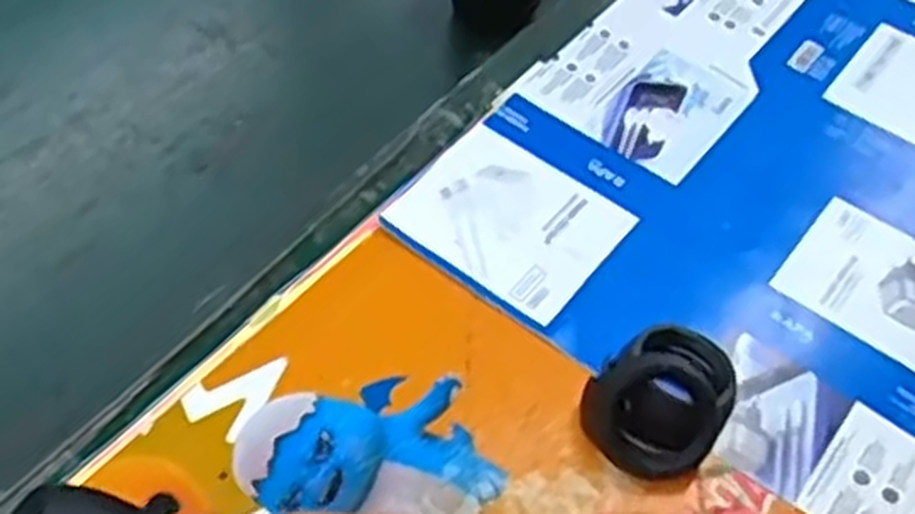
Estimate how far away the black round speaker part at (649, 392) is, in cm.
53.2
